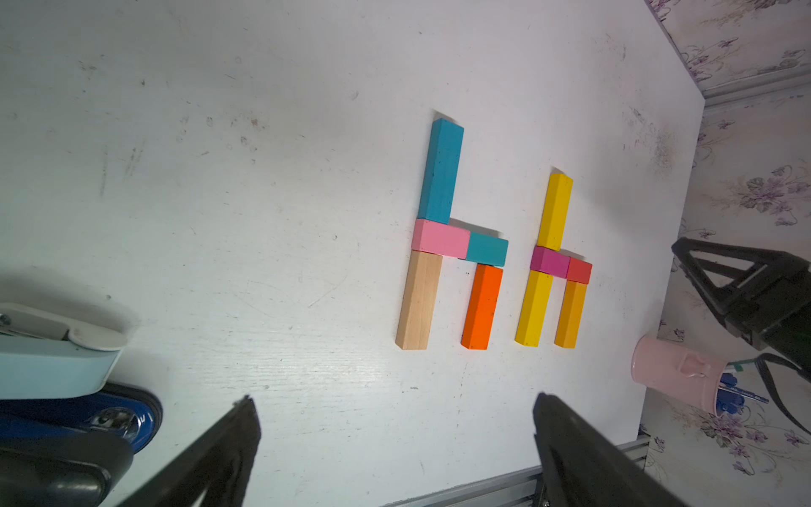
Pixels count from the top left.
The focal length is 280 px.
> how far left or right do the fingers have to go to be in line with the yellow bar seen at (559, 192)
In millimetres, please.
Right 201 mm.
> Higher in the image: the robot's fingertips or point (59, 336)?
Point (59, 336).
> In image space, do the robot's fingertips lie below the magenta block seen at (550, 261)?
Yes.
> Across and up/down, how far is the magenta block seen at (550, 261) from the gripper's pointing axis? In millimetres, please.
Right 192 mm, then down 89 mm.
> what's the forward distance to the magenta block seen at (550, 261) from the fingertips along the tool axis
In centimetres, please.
25.8 cm.
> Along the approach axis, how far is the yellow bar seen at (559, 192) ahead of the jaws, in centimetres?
29.3 cm.
